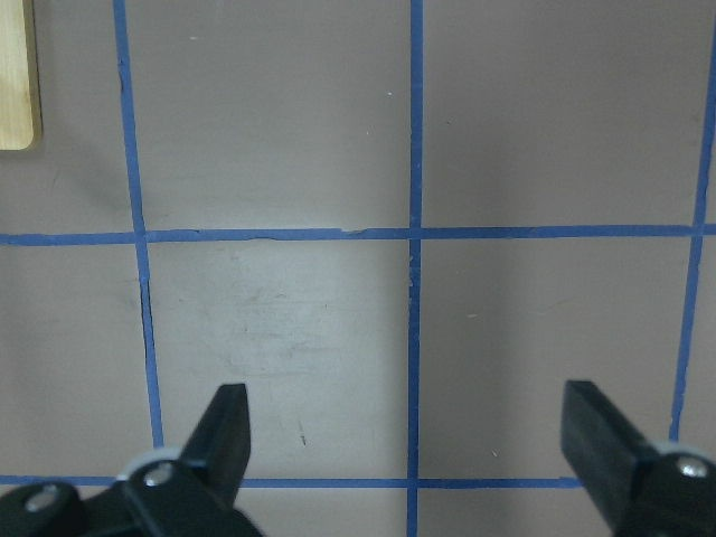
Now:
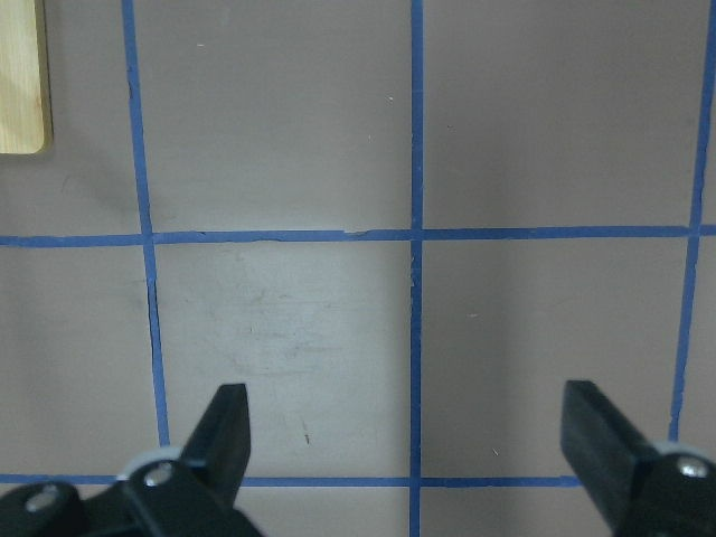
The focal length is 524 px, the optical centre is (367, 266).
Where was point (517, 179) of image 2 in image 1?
[518, 177]
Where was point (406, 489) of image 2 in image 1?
[404, 490]
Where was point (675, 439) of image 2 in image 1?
[675, 439]
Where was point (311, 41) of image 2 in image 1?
[308, 35]
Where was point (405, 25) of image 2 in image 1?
[404, 18]
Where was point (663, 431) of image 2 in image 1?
[664, 431]
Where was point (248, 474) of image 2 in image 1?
[246, 475]
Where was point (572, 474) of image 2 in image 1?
[572, 476]
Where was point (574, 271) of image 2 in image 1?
[575, 270]
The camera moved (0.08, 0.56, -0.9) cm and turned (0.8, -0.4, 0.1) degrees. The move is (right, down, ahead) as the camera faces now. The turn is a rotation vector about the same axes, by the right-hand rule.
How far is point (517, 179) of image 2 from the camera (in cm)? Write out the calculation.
In image 1: (518, 177)
Lens distortion: small
Corrected for the turn = (518, 177) rotated by (-0.8, 0.4, -0.1) degrees = (521, 184)
Shift in y = 184 - 179 = 5 px, too small to triangulate
Depth: about 44.8 cm
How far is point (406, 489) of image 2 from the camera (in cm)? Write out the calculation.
In image 1: (404, 490)
Lens distortion: small
Corrected for the turn = (404, 490) rotated by (-0.8, 0.4, -0.1) degrees = (408, 499)
Shift in y = 499 - 489 = 10 px
Pixels from centre = 499 - 266 = 233 px
Depth = (focal length * move down - pixels from centre * move ahead) / shift = (524 * 0.56 - 233 * (-0.9)) / 10 = (293.44 - (-209.7)) / 10 = 503.14 / 10 = 50.3 cm
